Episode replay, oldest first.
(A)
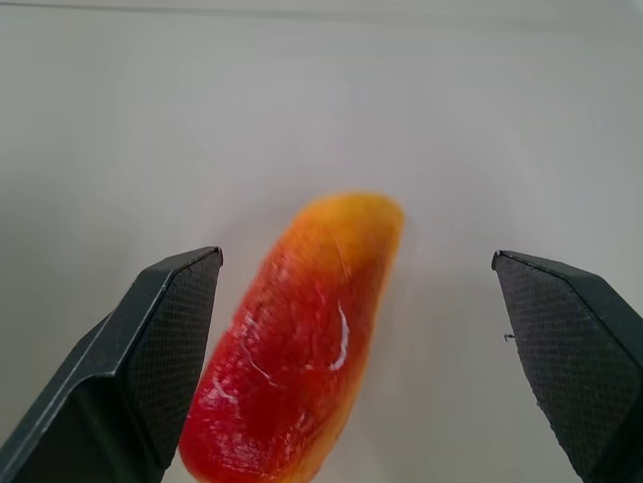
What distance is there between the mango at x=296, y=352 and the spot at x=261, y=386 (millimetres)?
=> 14 millimetres
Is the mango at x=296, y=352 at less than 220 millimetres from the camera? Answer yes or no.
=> yes
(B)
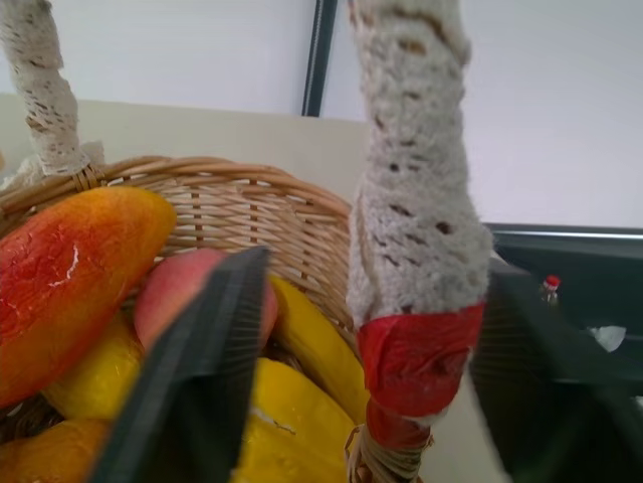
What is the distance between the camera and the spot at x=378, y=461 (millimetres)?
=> 87 millimetres
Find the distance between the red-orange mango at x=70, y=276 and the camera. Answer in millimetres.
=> 150 millimetres
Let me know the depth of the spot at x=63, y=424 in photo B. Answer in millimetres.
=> 159 millimetres
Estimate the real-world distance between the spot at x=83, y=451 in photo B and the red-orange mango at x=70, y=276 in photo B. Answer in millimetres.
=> 65 millimetres
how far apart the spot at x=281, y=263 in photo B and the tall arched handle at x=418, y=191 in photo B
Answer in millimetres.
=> 181 millimetres
